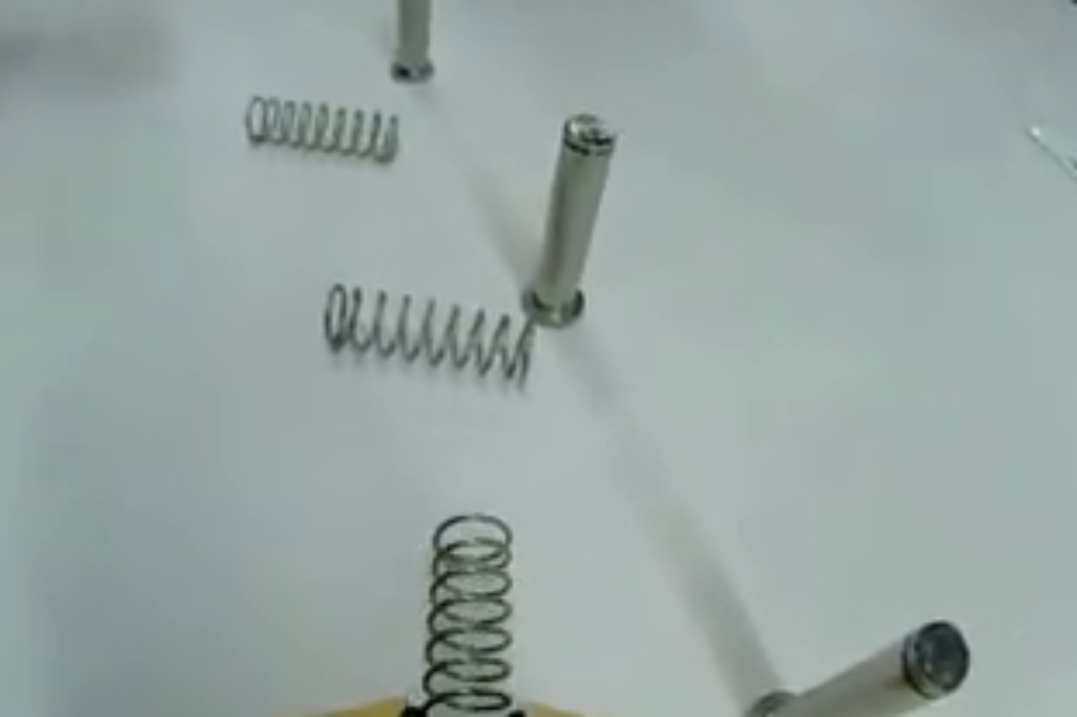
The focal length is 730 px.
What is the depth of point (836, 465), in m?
0.171
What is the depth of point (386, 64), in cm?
27.0
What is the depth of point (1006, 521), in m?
0.162
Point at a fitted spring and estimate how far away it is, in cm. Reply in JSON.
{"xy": [493, 344], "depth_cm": 18.4}
